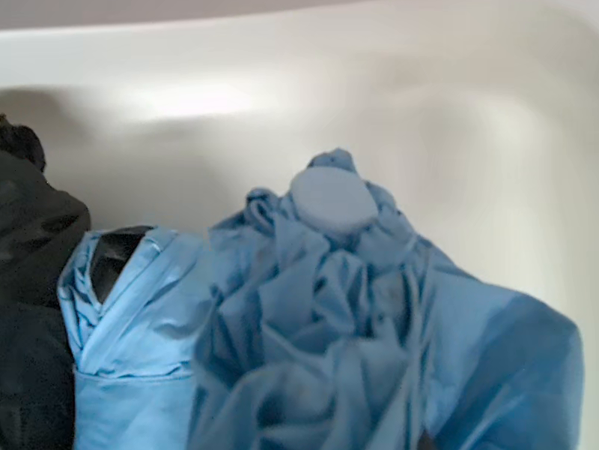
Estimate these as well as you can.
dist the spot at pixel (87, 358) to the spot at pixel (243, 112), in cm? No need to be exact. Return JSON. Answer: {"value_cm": 11}
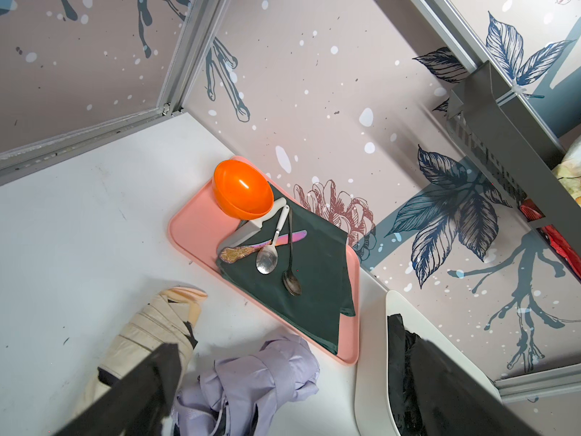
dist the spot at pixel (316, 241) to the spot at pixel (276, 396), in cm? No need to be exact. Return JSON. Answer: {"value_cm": 32}
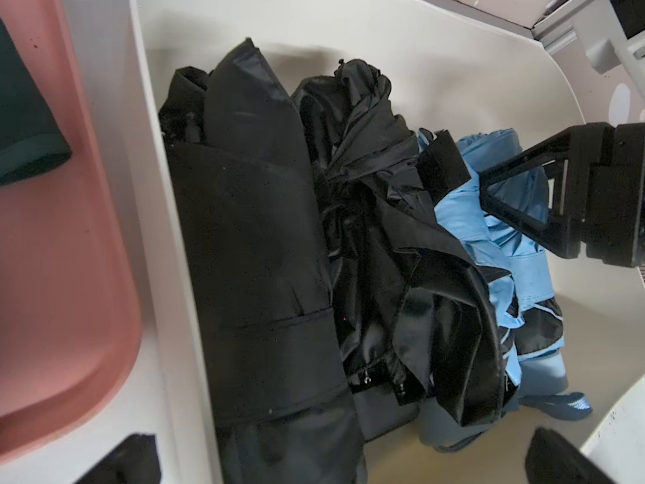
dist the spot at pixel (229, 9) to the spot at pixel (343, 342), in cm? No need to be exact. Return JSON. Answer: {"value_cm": 16}
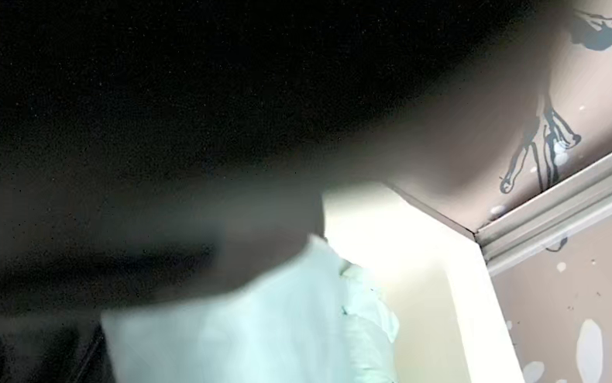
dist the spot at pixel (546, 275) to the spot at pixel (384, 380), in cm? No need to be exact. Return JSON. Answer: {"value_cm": 43}
